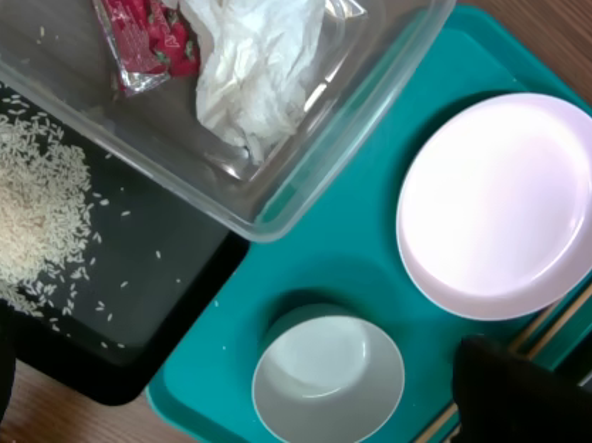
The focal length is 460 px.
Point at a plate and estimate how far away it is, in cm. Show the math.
Location: (510, 196)
Edges: (509, 95), (509, 317)
Span in the image = 317 - 95 = 222 px
True span ≈ 18.8 cm
Distance = focal length × true span / span in the image = 460 × 18.8 / 222 = 39.0 cm
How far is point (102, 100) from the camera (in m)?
0.342
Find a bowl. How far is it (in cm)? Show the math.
Location: (330, 367)
Edges: (254, 373), (403, 373)
Span in the image = 403 - 254 = 149 px
True span ≈ 11.9 cm
Distance = focal length × true span / span in the image = 460 × 11.9 / 149 = 36.7 cm
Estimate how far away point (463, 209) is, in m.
0.382
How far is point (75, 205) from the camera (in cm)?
36.1
